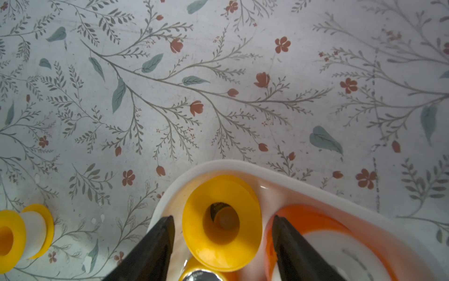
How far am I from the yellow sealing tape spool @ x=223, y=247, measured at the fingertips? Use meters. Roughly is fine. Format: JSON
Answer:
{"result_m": 0.03}
